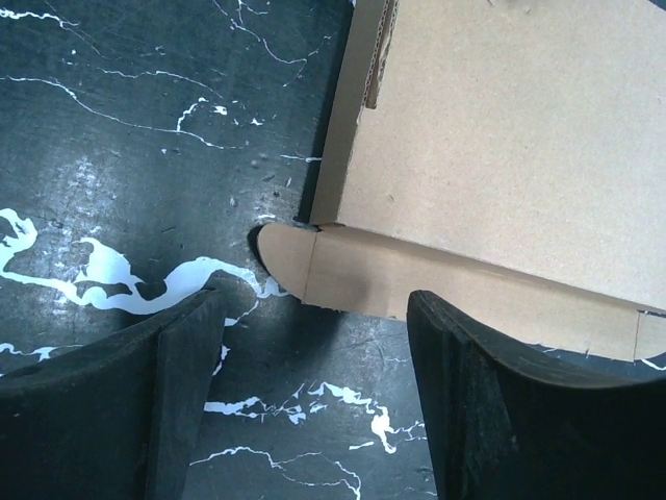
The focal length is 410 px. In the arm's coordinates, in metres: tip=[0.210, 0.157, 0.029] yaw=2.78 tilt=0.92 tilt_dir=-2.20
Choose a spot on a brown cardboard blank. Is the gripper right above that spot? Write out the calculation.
Brown cardboard blank: pixel (331, 270)
Going straight down, the gripper lands at: (301, 296)
Error right in the image ≈ 0.011 m
Error up in the image ≈ 0.010 m
Image right, in the arm's axes = (cos(yaw), sin(yaw)) = (cos(2.78), sin(2.78)) = (-0.935, 0.354)
Image up, in the arm's axes = (-sin(yaw), cos(yaw)) = (-0.354, -0.935)
Move = error right × image right + error up × image up = 0.011 × (-0.935, 0.354) + 0.010 × (-0.354, -0.935) = (-0.014, -0.005) m
Target = tip + move = (0.210, 0.157) + (-0.014, -0.005) = (0.196, 0.152) m
Length of the move = √((-0.014)² + (-0.005)²) = 0.015 m
Lined up (within 0.02 m)? 0.015 < 0.02, so yes
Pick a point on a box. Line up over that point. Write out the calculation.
Box: pixel (491, 177)
Going straight down, the gripper lands at: (301, 296)
Error right in the image ≈ 0.064 m
Error up in the image ≈ 0.046 m
Image right, in the arm's axes = (cos(yaw), sin(yaw)) = (cos(2.78), sin(2.78)) = (-0.935, 0.354)
Image up, in the arm's axes = (-sin(yaw), cos(yaw)) = (-0.354, -0.935)
Move = error right × image right + error up × image up = 0.064 × (-0.935, 0.354) + 0.046 × (-0.354, -0.935) = (-0.076, -0.020) m
Target = tip + move = (0.210, 0.157) + (-0.076, -0.020) = (0.134, 0.137) m
Length of the move = √((-0.076)² + (-0.020)²) = 0.079 m
Lined up already (within 0.02 m)? 0.079 ≥ 0.02, so no
